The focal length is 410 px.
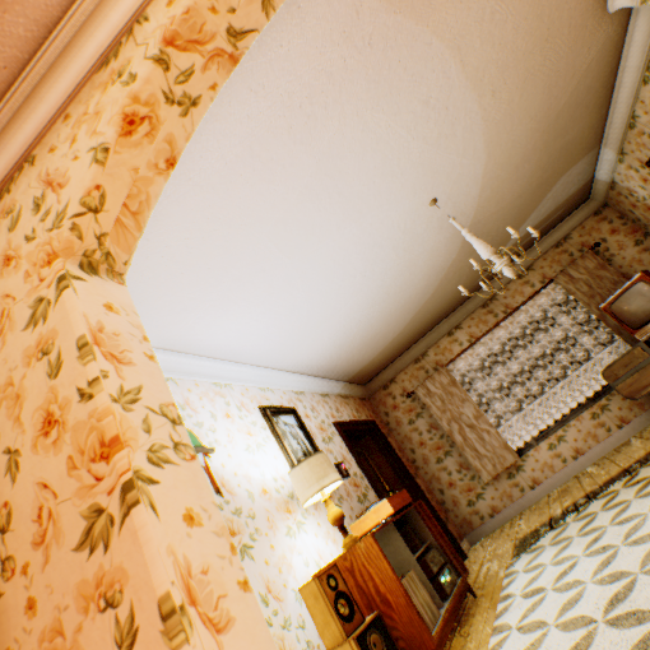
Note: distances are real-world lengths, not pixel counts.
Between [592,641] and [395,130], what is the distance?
339 cm

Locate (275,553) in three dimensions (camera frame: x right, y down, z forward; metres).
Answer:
(-0.39, 1.80, 3.34)

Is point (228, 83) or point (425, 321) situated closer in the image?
point (228, 83)

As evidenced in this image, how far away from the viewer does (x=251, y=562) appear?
10.1 ft

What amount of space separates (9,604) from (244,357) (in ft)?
11.6

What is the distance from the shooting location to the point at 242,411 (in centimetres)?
437

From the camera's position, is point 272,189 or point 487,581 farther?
point 487,581

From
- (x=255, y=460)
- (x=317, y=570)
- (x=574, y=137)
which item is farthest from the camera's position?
(x=574, y=137)

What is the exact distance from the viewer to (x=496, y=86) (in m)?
3.48

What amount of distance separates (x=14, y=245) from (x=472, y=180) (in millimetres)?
4247

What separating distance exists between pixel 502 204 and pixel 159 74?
4.91m

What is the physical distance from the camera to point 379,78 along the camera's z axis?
9.05 feet

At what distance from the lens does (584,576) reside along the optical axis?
278cm

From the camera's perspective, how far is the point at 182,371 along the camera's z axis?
12.9ft

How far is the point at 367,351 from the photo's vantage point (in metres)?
6.84

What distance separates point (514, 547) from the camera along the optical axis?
16.2 feet

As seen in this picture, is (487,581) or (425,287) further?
(425,287)

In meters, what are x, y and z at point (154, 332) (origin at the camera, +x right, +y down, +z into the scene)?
(-1.48, 0.05, 3.55)

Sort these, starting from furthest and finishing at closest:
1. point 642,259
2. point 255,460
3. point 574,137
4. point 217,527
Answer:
point 642,259
point 574,137
point 255,460
point 217,527

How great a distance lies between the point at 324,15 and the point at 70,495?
2.58m

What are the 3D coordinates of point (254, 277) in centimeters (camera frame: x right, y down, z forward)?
(-65, -45, 371)

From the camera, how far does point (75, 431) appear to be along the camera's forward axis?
1267 millimetres

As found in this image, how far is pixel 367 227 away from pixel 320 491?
2.54 meters
